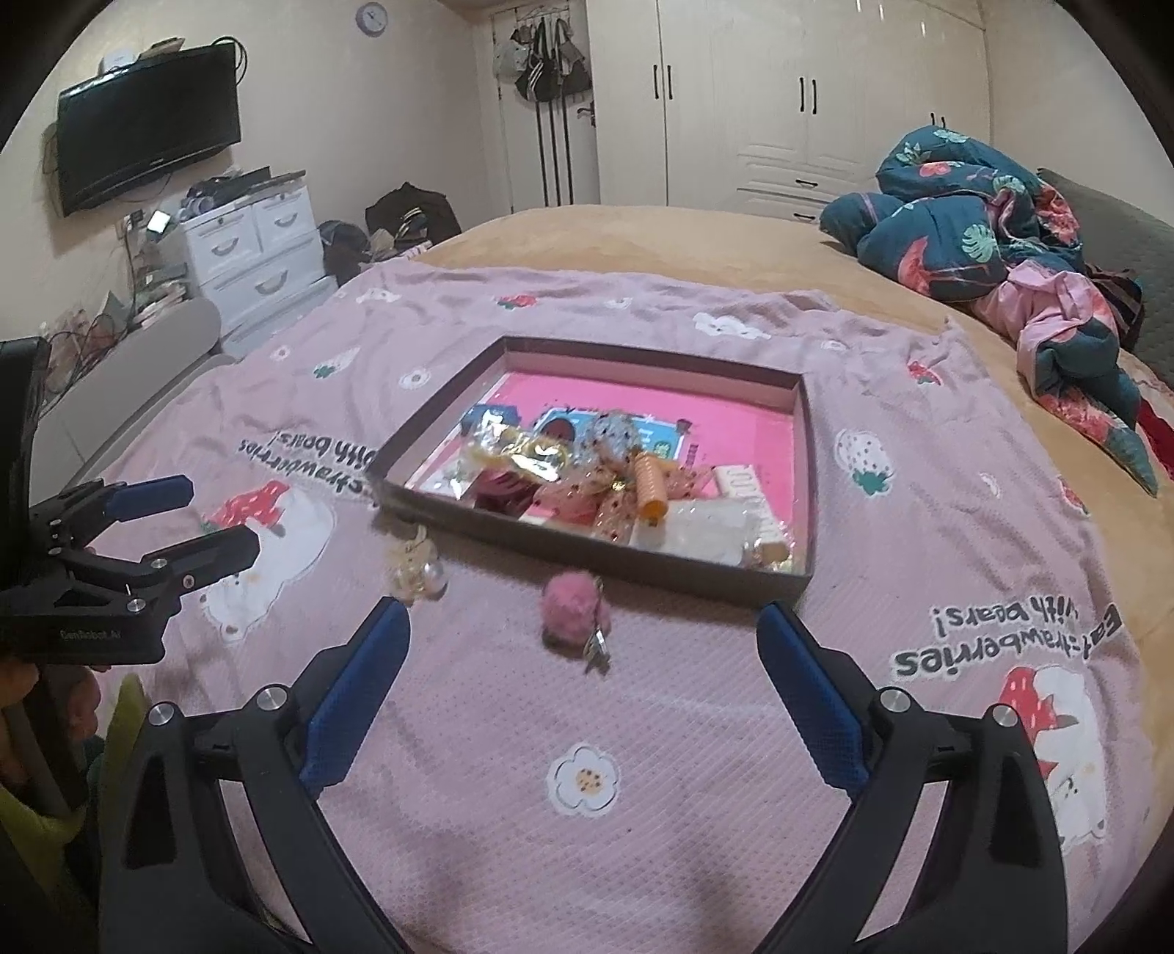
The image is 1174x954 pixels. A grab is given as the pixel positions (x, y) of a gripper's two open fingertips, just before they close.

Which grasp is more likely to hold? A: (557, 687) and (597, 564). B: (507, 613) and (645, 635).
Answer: B

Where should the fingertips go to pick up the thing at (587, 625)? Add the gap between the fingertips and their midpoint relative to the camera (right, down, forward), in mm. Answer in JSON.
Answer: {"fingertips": [[525, 626], [628, 616]], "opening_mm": 57, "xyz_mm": [-3, 77, 240]}

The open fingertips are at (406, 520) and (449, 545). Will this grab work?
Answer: No

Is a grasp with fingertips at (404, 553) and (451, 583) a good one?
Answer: Yes

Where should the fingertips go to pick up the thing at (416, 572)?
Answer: [[400, 542], [451, 602]]

